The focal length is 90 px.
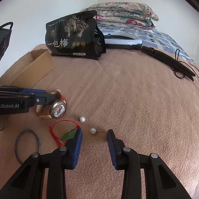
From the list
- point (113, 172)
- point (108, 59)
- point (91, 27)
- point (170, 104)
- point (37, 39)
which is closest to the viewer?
point (113, 172)

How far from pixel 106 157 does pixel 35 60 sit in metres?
0.254

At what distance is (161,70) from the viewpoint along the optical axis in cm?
21.4

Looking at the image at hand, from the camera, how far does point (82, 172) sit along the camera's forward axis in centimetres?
9.3

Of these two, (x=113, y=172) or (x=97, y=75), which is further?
(x=97, y=75)

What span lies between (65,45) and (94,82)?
0.192m

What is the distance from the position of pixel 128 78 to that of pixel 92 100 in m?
0.095

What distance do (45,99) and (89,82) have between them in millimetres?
97

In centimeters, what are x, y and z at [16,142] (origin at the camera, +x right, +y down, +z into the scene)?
(-16.5, 8.2, 11.6)

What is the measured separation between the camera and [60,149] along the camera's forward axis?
0.219 feet

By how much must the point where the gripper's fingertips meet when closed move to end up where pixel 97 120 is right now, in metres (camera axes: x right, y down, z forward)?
(0.005, -0.014, 0.014)

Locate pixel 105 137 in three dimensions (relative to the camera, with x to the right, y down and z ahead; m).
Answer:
(0.008, 0.052, 0.122)

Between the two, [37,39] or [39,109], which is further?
[37,39]

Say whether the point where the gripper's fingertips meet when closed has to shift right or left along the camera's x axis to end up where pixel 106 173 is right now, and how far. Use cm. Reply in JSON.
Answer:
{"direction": "right", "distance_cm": 1.8}

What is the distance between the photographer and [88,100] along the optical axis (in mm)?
164

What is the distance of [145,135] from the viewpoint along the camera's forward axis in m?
0.118

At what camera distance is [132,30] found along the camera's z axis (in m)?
0.624

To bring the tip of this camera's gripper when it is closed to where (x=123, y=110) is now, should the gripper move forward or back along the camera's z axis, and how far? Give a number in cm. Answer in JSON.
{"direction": "forward", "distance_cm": 2.0}

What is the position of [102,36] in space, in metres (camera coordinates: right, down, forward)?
(0.012, -0.188, 0.233)

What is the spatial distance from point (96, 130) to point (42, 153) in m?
0.093

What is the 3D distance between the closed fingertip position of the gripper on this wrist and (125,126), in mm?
47

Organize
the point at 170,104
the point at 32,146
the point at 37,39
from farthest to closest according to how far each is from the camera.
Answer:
1. the point at 37,39
2. the point at 170,104
3. the point at 32,146

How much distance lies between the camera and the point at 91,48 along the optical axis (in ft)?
0.757

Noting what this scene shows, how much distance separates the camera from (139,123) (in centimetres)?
13.1

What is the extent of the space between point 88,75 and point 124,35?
0.398m

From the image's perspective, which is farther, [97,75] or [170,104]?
[97,75]

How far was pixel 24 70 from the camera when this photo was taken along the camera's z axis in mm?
164
